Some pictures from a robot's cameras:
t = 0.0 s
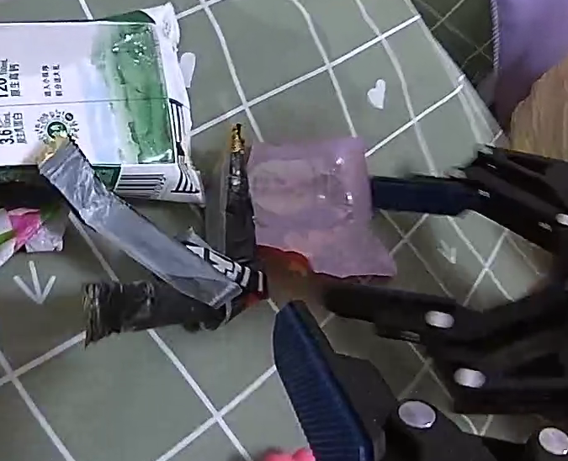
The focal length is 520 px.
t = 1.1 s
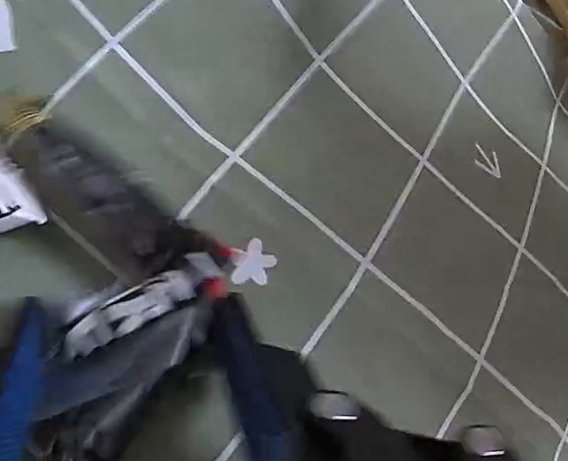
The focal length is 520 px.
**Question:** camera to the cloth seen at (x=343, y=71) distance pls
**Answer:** approx. 15.6 cm

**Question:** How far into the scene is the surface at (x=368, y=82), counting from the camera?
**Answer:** approx. 15.9 cm

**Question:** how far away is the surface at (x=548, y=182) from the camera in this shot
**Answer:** approx. 17.8 cm

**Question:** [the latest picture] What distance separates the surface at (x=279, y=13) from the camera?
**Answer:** approx. 14.5 cm

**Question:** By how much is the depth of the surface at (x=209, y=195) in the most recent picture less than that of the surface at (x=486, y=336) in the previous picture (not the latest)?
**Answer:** 5.0 cm

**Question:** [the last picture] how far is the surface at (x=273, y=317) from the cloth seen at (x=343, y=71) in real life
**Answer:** approx. 7.9 cm

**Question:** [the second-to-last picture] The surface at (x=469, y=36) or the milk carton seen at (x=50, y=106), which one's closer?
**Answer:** the milk carton seen at (x=50, y=106)

